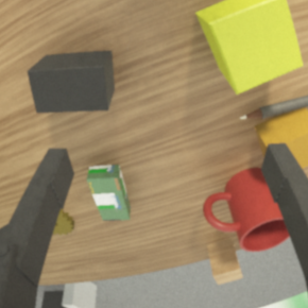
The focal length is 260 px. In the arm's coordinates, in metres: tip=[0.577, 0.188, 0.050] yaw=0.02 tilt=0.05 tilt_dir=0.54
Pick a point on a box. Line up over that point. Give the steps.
Box: at (72, 82)
Spot straight below the gripper: (158, 53)
Gap right in the image ≈ -0.066 m
Gap up in the image ≈ -0.006 m
Image right, in the arm's axes = (cos(yaw), sin(yaw)) = (cos(0.02), sin(0.02)) = (1.000, 0.020)
Image up, in the arm's axes = (-sin(yaw), cos(yaw)) = (-0.020, 1.000)
Move = gap right × image right + gap up × image up = -0.066 × (1.000, 0.020) + (-0.006) × (-0.020, 1.000) = (-0.066, -0.007) m
Goal = tip + move = (0.577, 0.188) + (-0.066, -0.007) = (0.511, 0.181) m
Length of the move = √((-0.066)² + (-0.007)²) = 0.066 m
Lined up to begin with (within 0.02 m)? 0.066 ≥ 0.02, so no
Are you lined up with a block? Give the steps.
Block: at (252, 37)
Spot straight below the gripper: (158, 53)
Gap right in the image ≈ 0.062 m
Gap up in the image ≈ 0.027 m
Image right, in the arm's axes = (cos(yaw), sin(yaw)) = (cos(0.02), sin(0.02)) = (1.000, 0.020)
Image up, in the arm's axes = (-sin(yaw), cos(yaw)) = (-0.020, 1.000)
Move = gap right × image right + gap up × image up = 0.062 × (1.000, 0.020) + 0.027 × (-0.020, 1.000) = (0.061, 0.028) m
Goal = tip + move = (0.577, 0.188) + (0.061, 0.028) = (0.638, 0.216) m
Length of the move = √(0.061² + 0.028²) = 0.067 m
Lined up (within 0.02 m)? 0.067 ≥ 0.02, so no
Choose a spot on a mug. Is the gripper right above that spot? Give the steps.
Mug: at (250, 212)
Spot straight below the gripper: (158, 53)
Gap right in the image ≈ 0.088 m
Gap up in the image ≈ -0.149 m
Image right, in the arm's axes = (cos(yaw), sin(yaw)) = (cos(0.02), sin(0.02)) = (1.000, 0.020)
Image up, in the arm's axes = (-sin(yaw), cos(yaw)) = (-0.020, 1.000)
Move = gap right × image right + gap up × image up = 0.088 × (1.000, 0.020) + (-0.149) × (-0.020, 1.000) = (0.091, -0.147) m
Goal = tip + move = (0.577, 0.188) + (0.091, -0.147) = (0.668, 0.041) m
Length of the move = √(0.091² + (-0.147)²) = 0.173 m
Lined up (within 0.02 m)? 0.173 ≥ 0.02, so no
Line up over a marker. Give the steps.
Marker: at (287, 105)
Spot straight below the gripper: (158, 53)
Gap right in the image ≈ 0.128 m
Gap up in the image ≈ -0.052 m
Image right, in the arm's axes = (cos(yaw), sin(yaw)) = (cos(0.02), sin(0.02)) = (1.000, 0.020)
Image up, in the arm's axes = (-sin(yaw), cos(yaw)) = (-0.020, 1.000)
Move = gap right × image right + gap up × image up = 0.128 × (1.000, 0.020) + (-0.052) × (-0.020, 1.000) = (0.129, -0.049) m
Goal = tip + move = (0.577, 0.188) + (0.129, -0.049) = (0.706, 0.139) m
Length of the move = √(0.129² + (-0.049)²) = 0.138 m
Lined up to begin with (within 0.02 m)? 0.138 ≥ 0.02, so no
